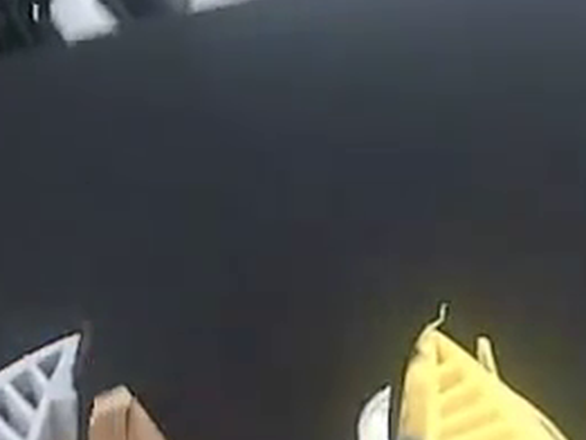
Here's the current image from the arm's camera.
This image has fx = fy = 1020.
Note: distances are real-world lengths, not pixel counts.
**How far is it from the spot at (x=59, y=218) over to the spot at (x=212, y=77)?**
0.132 metres

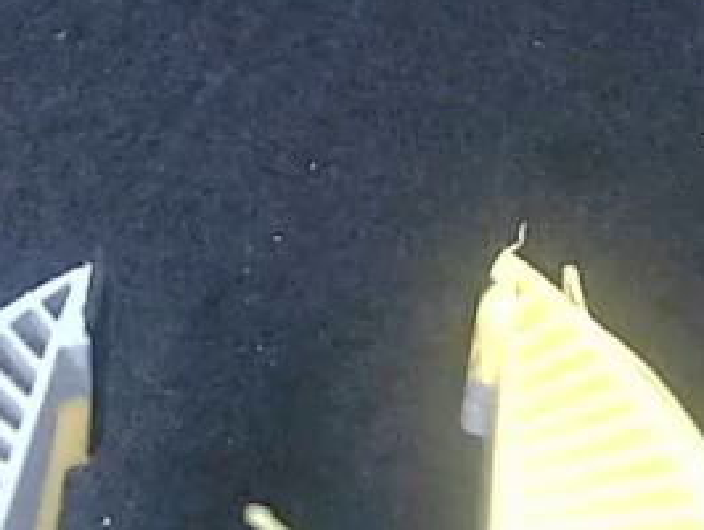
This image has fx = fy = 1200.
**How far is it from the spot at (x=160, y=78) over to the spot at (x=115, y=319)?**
0.038 metres

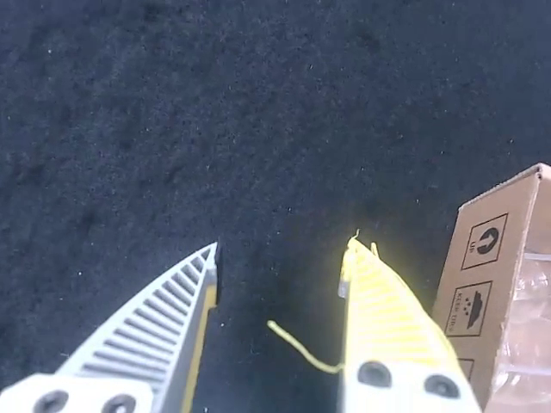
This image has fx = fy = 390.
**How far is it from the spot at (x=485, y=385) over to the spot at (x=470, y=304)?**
0.033 metres

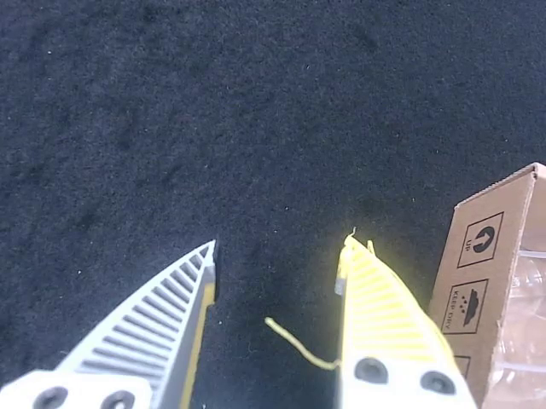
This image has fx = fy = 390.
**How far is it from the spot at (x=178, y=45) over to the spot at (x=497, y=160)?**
0.182 metres

